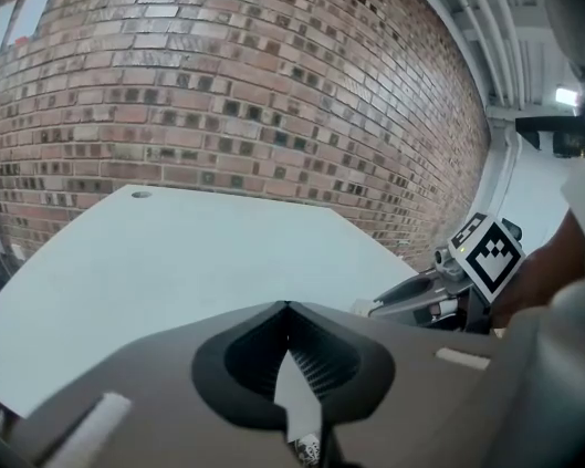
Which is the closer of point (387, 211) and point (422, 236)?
point (387, 211)

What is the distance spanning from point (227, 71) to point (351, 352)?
657 mm

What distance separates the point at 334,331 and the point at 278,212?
0.471 meters

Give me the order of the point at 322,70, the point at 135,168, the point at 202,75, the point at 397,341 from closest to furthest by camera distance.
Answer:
the point at 397,341, the point at 202,75, the point at 135,168, the point at 322,70

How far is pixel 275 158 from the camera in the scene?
22.16 inches

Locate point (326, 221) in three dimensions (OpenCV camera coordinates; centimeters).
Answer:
(12.1, -4.2, 57.8)

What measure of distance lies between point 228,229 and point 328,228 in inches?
12.21

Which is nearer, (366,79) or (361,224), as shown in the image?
(366,79)

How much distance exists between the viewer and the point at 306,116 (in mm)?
521

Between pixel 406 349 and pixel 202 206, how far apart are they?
0.480 m

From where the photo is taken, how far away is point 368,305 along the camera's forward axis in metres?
0.210

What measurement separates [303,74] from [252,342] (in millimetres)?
710

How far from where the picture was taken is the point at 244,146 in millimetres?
500

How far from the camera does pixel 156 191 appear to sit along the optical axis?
40.7 centimetres

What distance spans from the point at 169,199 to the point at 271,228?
0.300m

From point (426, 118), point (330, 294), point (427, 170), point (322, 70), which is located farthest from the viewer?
point (427, 170)

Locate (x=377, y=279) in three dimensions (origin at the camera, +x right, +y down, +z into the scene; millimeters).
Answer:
(182, 99, 336)

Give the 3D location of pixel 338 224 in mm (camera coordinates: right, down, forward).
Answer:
(167, -34, 586)

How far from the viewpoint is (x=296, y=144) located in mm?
563

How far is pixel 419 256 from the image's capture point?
5.287 ft

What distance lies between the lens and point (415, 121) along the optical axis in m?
0.715

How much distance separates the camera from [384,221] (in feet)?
3.312

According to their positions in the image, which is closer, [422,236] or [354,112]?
[354,112]
